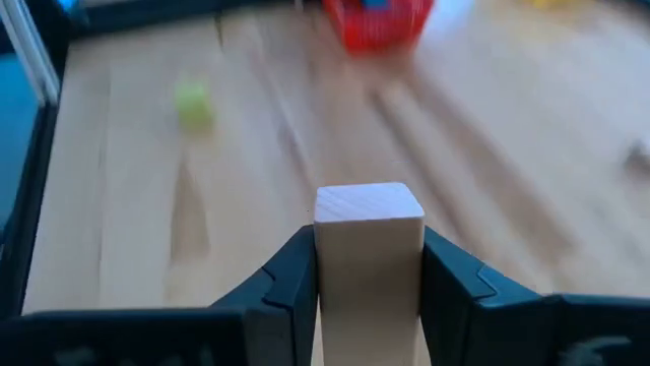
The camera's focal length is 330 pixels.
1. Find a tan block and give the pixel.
(368,244)
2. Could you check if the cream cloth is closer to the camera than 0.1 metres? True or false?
Not visible
